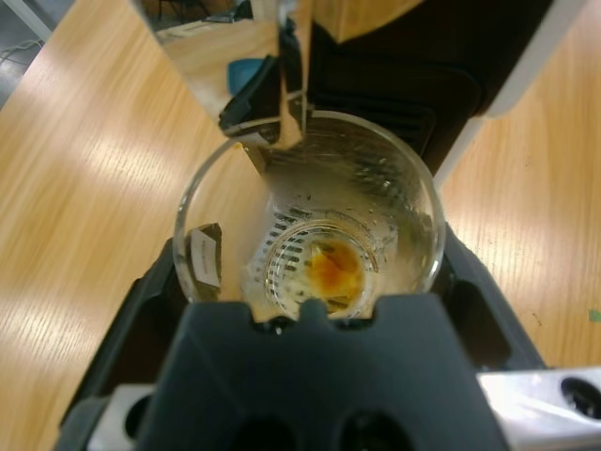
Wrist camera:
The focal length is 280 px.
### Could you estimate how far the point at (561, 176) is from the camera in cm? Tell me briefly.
The point at (561, 176) sits 18cm from the camera.

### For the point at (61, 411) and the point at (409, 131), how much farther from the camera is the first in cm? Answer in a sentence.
Relative to the point at (409, 131), the point at (61, 411) is further back by 9cm.

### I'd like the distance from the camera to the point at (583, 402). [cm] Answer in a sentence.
From the viewpoint of this photo, the point at (583, 402) is 5cm away.

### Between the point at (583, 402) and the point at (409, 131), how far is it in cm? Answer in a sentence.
Taking depth into account, the point at (409, 131) and the point at (583, 402) are 8cm apart.

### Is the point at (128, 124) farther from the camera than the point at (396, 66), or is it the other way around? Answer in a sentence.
Between the point at (396, 66) and the point at (128, 124), the one that lies farther from the camera is the point at (128, 124).

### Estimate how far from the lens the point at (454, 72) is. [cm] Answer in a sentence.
The distance from the camera to the point at (454, 72) is 7cm.

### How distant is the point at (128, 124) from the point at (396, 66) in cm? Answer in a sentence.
Measured point to point, the point at (396, 66) and the point at (128, 124) are 25cm apart.

